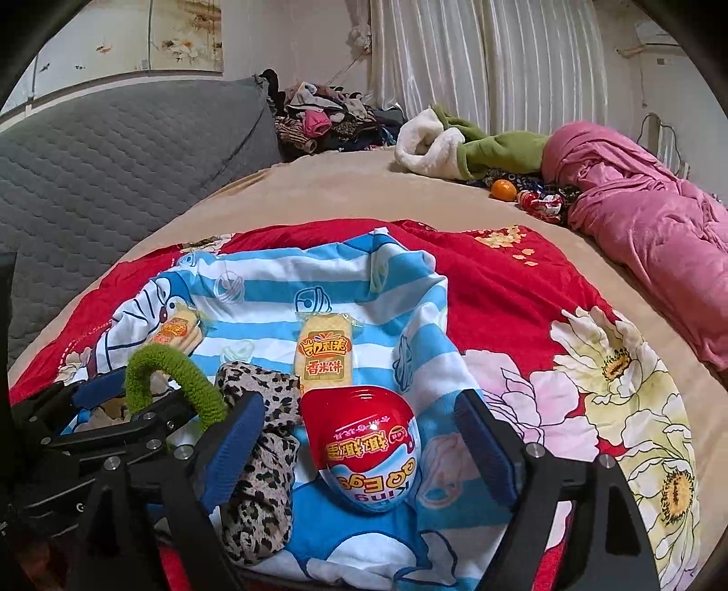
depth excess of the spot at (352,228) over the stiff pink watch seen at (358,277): Not found.
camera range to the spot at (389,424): 11.8 centimeters.
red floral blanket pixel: (523,309)
